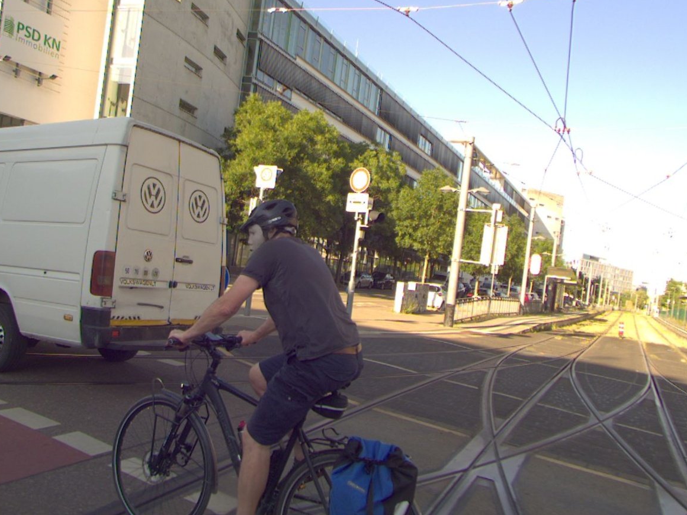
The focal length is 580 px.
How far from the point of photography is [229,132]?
35.2 meters

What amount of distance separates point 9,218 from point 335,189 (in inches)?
1352

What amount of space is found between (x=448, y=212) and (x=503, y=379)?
2099 centimetres

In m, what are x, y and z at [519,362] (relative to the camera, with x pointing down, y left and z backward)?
(2.32, -3.98, -13.89)

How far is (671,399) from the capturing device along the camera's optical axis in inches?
451

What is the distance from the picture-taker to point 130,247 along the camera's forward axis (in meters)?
4.97

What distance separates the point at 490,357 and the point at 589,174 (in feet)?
28.5

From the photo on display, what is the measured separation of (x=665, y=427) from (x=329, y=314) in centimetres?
785

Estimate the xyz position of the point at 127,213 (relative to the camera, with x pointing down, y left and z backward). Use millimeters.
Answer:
(-376, 1924, -5008)

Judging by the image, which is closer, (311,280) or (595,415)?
(311,280)

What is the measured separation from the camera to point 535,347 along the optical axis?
18.9m

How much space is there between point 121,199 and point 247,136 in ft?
90.6

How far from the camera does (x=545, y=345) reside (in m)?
20.1

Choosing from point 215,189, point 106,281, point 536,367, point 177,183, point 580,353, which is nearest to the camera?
point 106,281

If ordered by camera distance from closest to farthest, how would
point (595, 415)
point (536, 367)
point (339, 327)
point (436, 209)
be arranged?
point (339, 327)
point (595, 415)
point (536, 367)
point (436, 209)

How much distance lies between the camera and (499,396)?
8897 millimetres

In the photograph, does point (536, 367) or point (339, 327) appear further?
point (536, 367)

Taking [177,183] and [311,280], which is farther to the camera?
[177,183]

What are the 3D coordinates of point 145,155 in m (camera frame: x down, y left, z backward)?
(-0.88, 1.79, -5.14)

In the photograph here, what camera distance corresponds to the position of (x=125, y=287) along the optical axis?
16.2 feet

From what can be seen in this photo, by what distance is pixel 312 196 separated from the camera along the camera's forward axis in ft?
111

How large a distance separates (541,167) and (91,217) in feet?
59.4

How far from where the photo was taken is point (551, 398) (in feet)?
31.3
